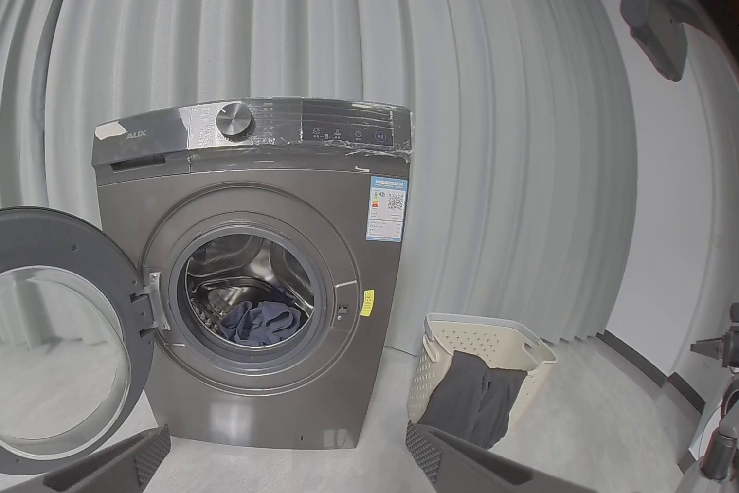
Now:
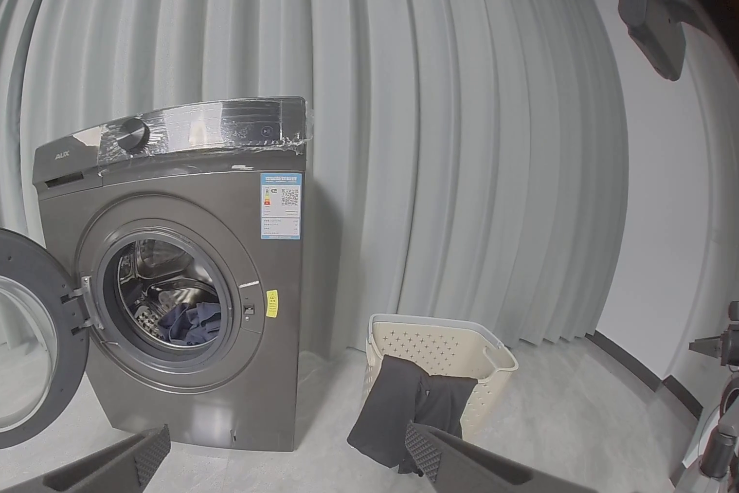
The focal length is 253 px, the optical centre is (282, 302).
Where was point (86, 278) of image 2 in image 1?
[155, 274]
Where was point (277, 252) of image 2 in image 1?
[377, 253]
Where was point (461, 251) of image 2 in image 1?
[493, 254]
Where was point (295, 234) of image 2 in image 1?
[397, 237]
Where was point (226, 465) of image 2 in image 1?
[291, 465]
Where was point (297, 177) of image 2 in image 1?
[403, 183]
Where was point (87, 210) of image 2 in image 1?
[166, 199]
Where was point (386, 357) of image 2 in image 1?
[455, 352]
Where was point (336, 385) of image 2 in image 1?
[381, 383]
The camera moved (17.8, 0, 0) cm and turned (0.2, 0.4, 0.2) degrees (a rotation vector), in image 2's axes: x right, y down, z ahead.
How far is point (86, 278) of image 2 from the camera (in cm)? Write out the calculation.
Same point in image 1: (155, 274)
Lens distortion: too large to triangulate
Estimated depth ≈ 47.9 cm
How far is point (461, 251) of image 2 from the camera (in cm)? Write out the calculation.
Same point in image 1: (493, 254)
Lens distortion: too large to triangulate
Estimated depth ≈ 92.9 cm
